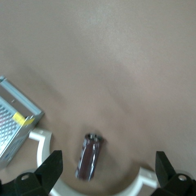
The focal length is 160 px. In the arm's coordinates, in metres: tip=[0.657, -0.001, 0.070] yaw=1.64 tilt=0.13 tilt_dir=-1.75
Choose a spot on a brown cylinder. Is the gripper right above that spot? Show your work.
Brown cylinder: pixel (89, 156)
Going straight down, the gripper lands at: (118, 137)
Error right in the picture ≈ -0.040 m
Error up in the picture ≈ -0.023 m
Picture right, in the arm's axes = (cos(yaw), sin(yaw)) = (cos(1.64), sin(1.64)) = (-0.069, 0.998)
Picture up, in the arm's axes = (-sin(yaw), cos(yaw)) = (-0.998, -0.069)
Move = error right * picture right + error up * picture up = -0.040 * (-0.069, 0.998) + (-0.023) * (-0.998, -0.069) = (0.026, -0.038) m
New position = tip + move = (0.657, -0.001) + (0.026, -0.038) = (0.683, -0.039) m
Length of the move = sqrt(0.026^2 + (-0.038)^2) = 0.046 m
Lined up (within 0.02 m)? 0.046 >= 0.02, so no
